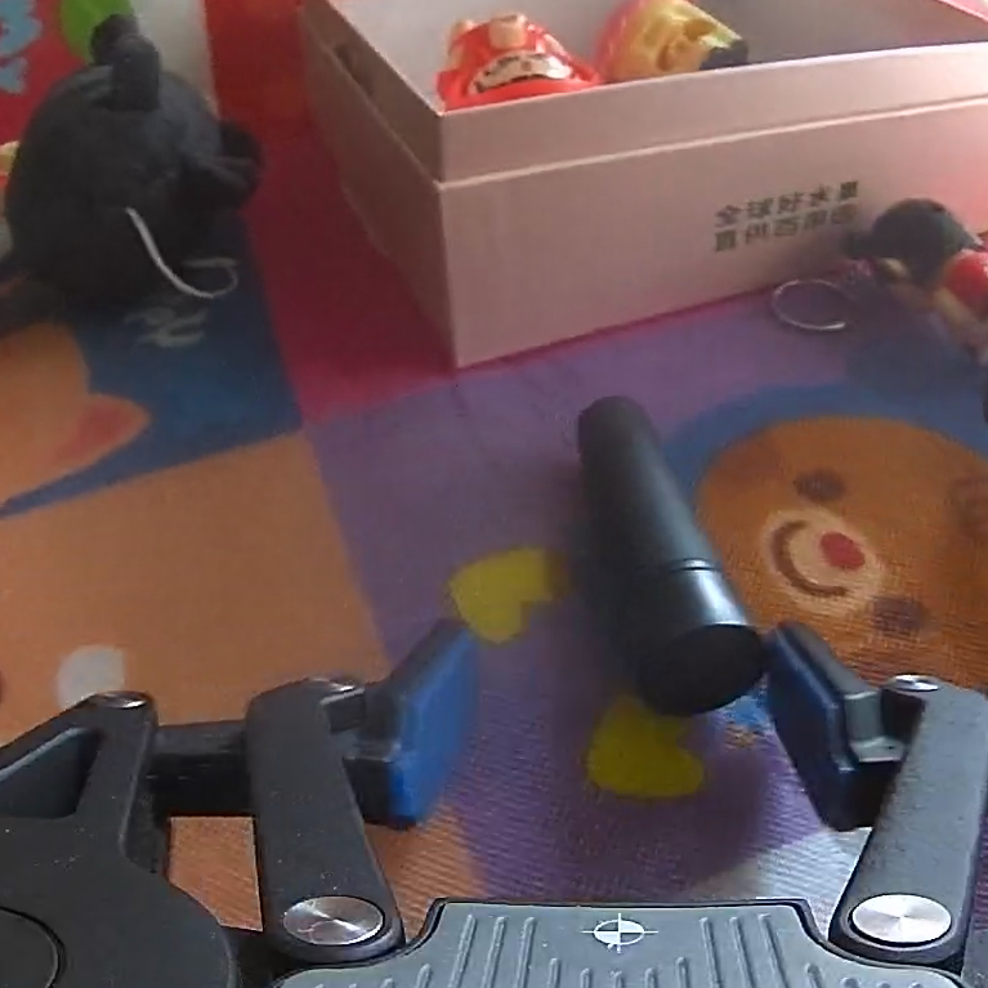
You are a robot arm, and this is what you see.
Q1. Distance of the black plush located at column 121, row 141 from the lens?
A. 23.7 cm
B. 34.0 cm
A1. A

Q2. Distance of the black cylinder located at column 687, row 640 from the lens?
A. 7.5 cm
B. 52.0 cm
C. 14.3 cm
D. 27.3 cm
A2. C

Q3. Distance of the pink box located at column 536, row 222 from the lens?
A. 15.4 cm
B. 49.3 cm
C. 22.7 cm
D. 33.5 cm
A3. C

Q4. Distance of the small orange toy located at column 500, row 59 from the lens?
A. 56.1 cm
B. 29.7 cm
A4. B

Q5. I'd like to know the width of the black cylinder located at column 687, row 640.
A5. 2.0 cm

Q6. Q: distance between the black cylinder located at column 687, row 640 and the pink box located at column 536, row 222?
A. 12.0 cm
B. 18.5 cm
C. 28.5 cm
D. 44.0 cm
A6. A

